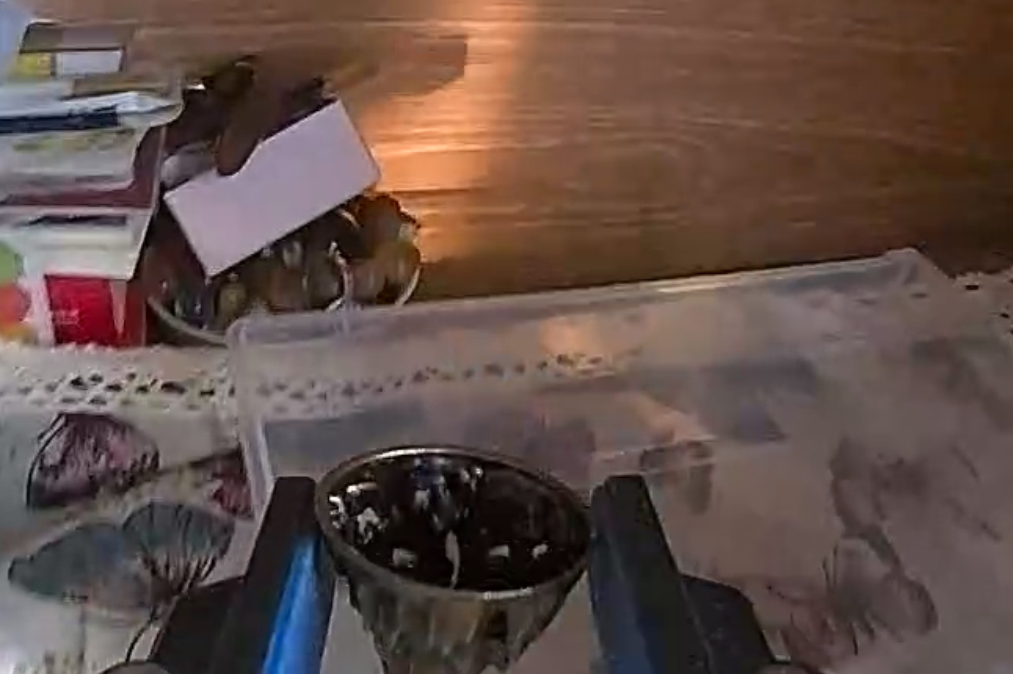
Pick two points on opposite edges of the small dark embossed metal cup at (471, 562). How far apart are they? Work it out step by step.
Actual size ~ 3.0 cm
Edge pixels: (421, 448), (515, 662)
Size in pixels = sqrt((515 - 421)**2 + (662 - 448)**2) = 234 px
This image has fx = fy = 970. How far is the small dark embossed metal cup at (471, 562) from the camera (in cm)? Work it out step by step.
Distance from the camera = focal length * actual size / size in pixels = 970 * 3.0 / 234 = 12.4 cm
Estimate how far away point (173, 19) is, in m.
0.360
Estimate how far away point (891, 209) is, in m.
0.495
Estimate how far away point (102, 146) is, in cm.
26.3
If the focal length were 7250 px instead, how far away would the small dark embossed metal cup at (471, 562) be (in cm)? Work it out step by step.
Distance from the camera = focal length * actual size / size in pixels = 7250 * 3.0 / 234 = 92.9 cm
